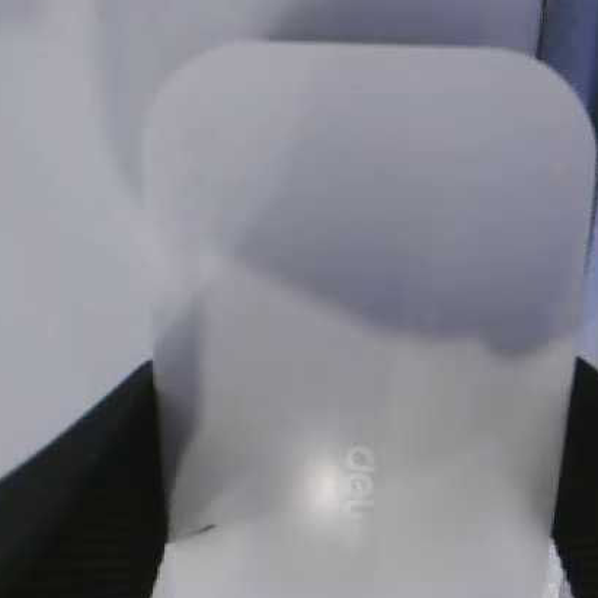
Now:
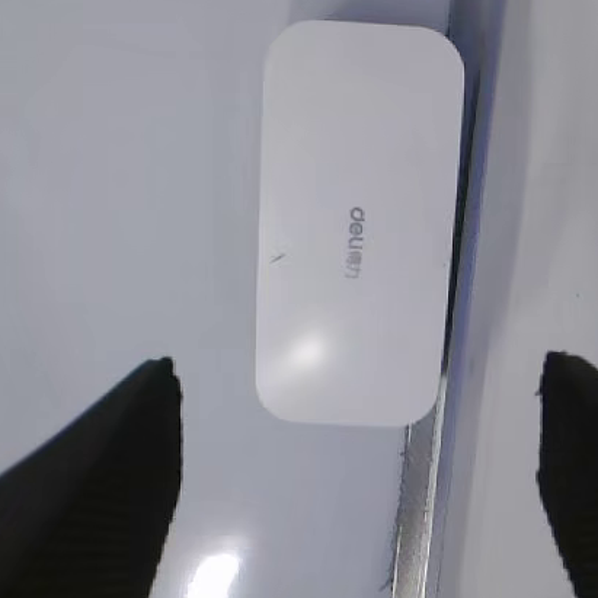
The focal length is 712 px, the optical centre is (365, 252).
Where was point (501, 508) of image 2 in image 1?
out of view
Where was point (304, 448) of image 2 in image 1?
out of view
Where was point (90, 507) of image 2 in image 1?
on the gripper
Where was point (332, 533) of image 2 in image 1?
out of view
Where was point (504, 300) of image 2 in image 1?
out of view
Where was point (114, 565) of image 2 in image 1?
on the gripper
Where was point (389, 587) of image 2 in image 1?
out of view
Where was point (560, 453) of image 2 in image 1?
on the gripper
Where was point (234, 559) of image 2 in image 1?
out of view
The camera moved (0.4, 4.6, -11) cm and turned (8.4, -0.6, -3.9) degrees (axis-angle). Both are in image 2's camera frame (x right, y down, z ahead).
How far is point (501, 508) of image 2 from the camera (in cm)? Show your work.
Match in image 1: out of view, so can't triangulate
Depth: about 28.4 cm
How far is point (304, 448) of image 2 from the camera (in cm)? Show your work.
Match in image 1: out of view, so can't triangulate
Depth: about 27.0 cm
